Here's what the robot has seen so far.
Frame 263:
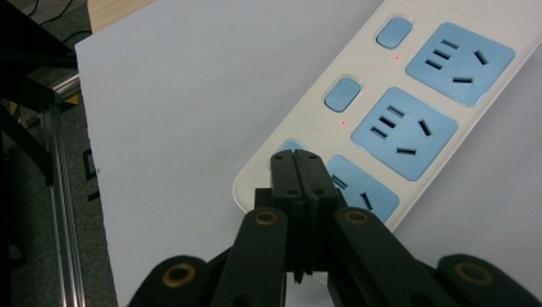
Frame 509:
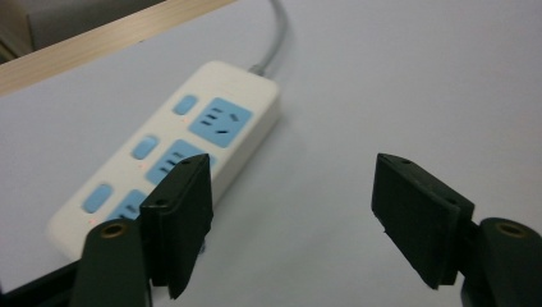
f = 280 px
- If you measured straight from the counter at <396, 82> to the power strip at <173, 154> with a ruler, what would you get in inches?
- Somewhere around 7.6 inches.
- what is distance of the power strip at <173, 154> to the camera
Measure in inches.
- Roughly 7.1 inches.
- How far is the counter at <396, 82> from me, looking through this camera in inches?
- The counter at <396, 82> sits about 9.4 inches away.
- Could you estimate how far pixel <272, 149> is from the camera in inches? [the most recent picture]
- 8.4 inches or so.
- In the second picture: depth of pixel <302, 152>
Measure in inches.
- Looks like 8.2 inches.
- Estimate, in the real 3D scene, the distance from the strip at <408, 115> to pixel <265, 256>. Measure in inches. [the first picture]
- They're about 4.0 inches apart.
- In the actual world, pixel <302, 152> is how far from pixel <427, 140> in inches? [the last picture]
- Close to 3.7 inches.
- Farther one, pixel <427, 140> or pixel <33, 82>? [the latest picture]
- The more distant is pixel <33, 82>.
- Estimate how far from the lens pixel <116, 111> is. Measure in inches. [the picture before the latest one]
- I'd say 8.2 inches.
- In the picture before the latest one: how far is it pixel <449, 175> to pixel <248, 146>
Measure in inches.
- 4.4 inches
